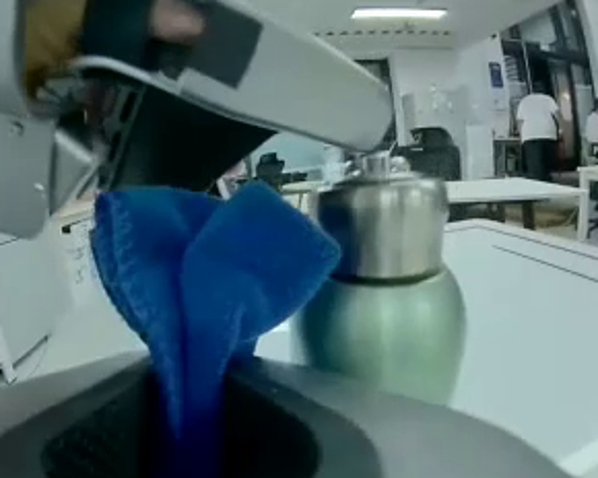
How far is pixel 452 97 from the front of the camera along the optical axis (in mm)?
4597

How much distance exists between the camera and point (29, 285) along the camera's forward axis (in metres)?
1.307

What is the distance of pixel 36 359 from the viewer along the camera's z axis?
4.084 feet

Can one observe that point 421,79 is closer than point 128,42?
No

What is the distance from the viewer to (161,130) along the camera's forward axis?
0.111 m

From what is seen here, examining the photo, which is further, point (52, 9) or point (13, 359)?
point (13, 359)

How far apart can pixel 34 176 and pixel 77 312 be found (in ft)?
7.575

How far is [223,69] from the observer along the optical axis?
73mm

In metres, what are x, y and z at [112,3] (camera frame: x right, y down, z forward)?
(-0.045, -0.062, 0.057)

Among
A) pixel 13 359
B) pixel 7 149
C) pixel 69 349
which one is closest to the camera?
pixel 7 149

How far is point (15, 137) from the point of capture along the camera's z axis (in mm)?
69

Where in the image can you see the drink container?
(382,285)

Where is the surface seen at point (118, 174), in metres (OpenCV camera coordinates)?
(-0.079, -0.028, 0.119)

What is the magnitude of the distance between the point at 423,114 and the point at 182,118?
205.05 inches

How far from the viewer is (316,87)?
0.084m

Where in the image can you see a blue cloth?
[203,281]

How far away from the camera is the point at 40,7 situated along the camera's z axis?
4.8 cm

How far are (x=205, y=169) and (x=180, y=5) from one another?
0.244ft

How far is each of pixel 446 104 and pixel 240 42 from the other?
5.458m
